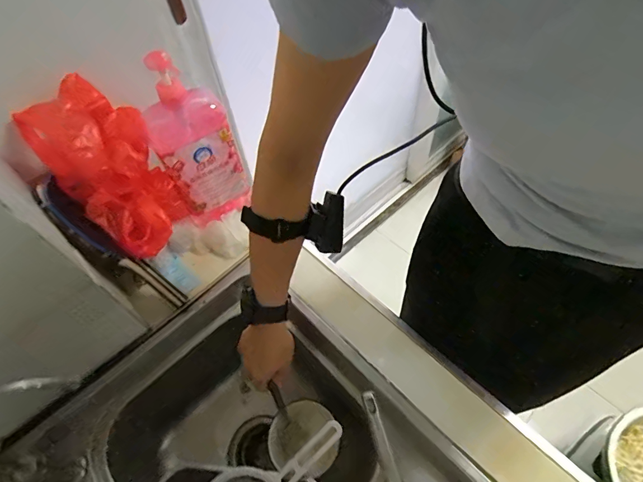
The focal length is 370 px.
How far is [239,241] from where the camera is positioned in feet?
2.029

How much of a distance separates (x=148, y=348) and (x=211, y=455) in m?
0.221

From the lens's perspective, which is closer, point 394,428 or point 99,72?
point 394,428

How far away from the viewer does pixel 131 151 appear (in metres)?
0.509

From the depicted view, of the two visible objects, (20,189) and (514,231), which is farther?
(20,189)

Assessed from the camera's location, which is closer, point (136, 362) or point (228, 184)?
point (136, 362)

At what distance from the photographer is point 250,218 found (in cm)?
43.1

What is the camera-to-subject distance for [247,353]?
512 millimetres

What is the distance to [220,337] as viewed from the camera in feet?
1.940

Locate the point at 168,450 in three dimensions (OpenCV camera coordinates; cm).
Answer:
(-23.9, 32.8, 58.0)

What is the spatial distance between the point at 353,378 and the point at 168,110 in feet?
1.494

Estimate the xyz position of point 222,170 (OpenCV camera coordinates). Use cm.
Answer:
(-15.6, -11.1, 58.4)

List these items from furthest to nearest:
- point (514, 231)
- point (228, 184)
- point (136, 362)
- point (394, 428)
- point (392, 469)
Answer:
point (228, 184) > point (136, 362) > point (394, 428) > point (392, 469) > point (514, 231)

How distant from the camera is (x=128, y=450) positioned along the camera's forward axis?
1.770 ft

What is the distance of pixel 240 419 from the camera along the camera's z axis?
0.643 metres

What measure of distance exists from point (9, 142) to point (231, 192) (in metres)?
0.293

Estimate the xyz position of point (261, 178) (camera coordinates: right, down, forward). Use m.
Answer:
(-0.066, -0.068, 0.408)

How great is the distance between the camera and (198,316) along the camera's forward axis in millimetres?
560

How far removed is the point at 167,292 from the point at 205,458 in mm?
280

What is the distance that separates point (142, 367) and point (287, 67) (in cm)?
45.0

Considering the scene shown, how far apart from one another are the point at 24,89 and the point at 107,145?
102 millimetres

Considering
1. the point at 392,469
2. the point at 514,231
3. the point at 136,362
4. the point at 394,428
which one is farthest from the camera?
the point at 136,362

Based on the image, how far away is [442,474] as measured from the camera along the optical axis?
442mm
